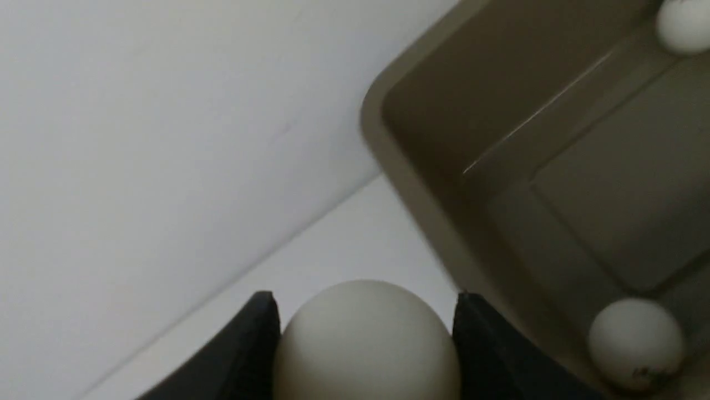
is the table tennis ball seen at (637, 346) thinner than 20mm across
No
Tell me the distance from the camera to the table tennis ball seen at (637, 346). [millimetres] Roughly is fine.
211mm
